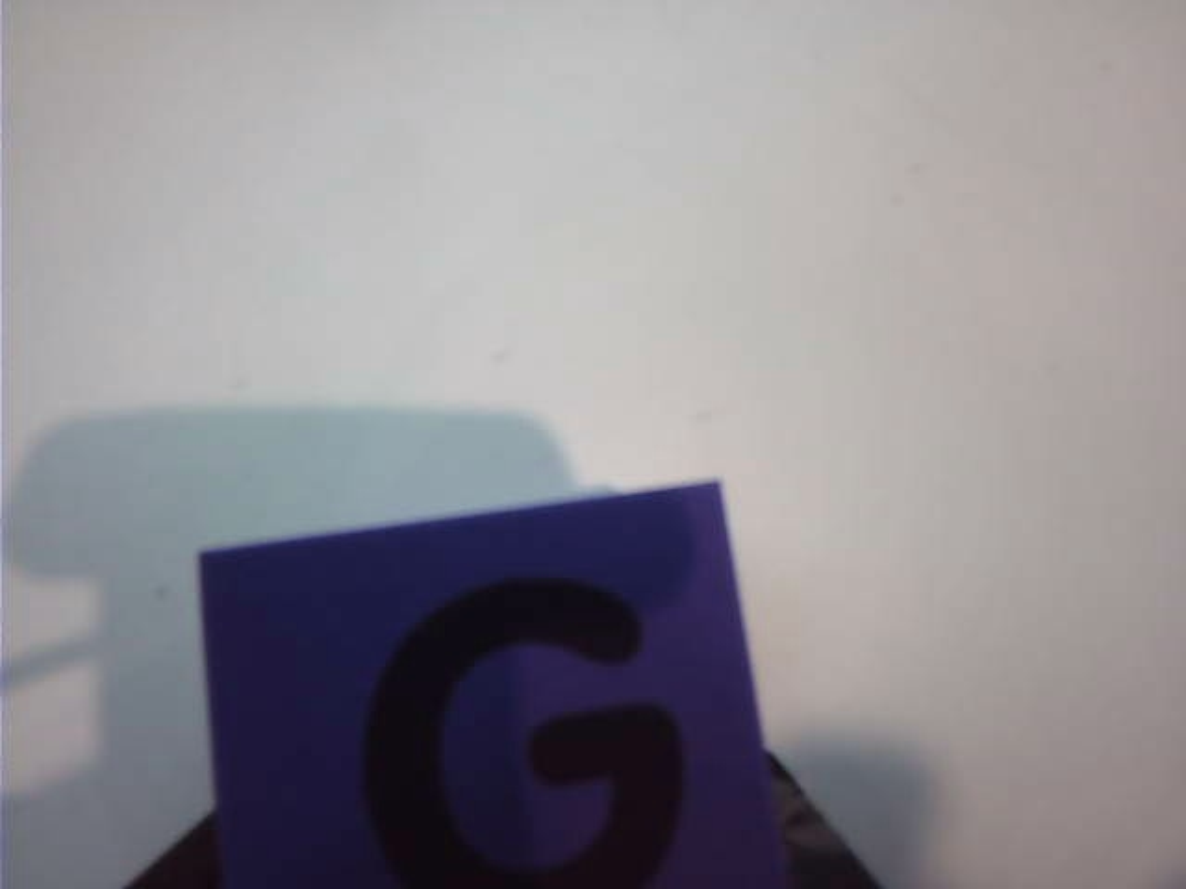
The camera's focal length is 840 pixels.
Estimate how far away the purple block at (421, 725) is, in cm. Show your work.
Physical size ~ 4.5 cm
Opposite edges: (215, 752), (752, 684)
Size in the image = sqrt((752 - 215)**2 + (752 - 684)**2) = 541 px
Depth = focal length * physical size / size in the image = 840 * 4.5 / 541 = 7.0 cm
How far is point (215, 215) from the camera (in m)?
0.132
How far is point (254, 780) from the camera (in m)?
0.069
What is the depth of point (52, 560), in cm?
12.2
